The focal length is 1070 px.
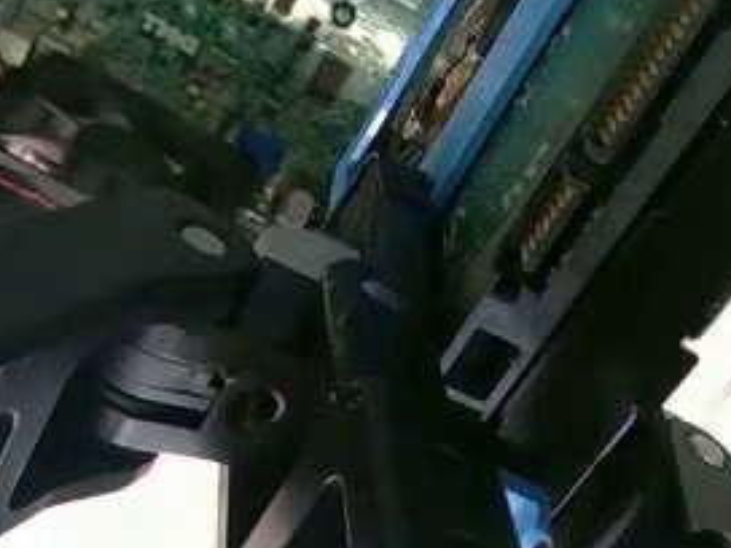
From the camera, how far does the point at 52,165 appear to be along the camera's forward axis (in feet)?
1.231

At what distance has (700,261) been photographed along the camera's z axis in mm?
121

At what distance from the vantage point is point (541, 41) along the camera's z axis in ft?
0.477

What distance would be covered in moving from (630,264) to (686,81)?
0.071ft

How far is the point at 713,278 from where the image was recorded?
122 millimetres

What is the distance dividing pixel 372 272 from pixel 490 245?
0.057 ft

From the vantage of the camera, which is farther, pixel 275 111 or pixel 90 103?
pixel 275 111

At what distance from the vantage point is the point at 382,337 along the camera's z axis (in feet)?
0.355

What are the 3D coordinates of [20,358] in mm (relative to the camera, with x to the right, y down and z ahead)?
(-28, 7, 88)

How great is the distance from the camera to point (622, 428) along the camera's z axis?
0.128m

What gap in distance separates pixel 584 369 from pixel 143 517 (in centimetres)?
55.2

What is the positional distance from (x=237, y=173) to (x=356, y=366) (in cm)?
33.9

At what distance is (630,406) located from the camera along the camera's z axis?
0.423 feet

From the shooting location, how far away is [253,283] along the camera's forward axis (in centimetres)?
11.4

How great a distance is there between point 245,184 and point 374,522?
1.171 ft

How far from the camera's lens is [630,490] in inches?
4.70

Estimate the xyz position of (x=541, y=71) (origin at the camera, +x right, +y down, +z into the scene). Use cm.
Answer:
(2.4, -2.7, 14.4)

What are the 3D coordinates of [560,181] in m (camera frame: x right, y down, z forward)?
(0.022, -0.011, 0.122)

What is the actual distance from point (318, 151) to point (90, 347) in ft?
1.331
